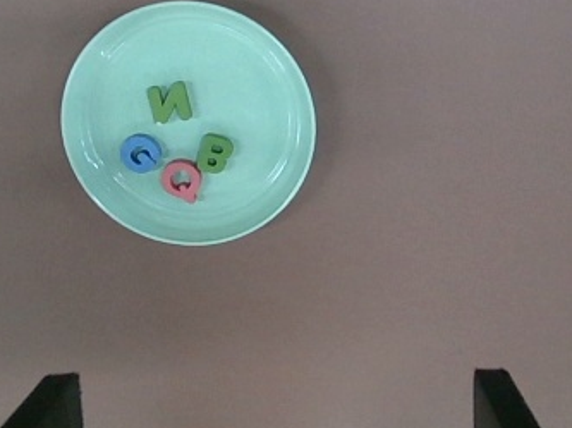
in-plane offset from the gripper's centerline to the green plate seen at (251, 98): 4.2 cm to the left, 4.9 cm up
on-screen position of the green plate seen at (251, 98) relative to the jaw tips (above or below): above
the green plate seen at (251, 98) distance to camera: 53.4 cm
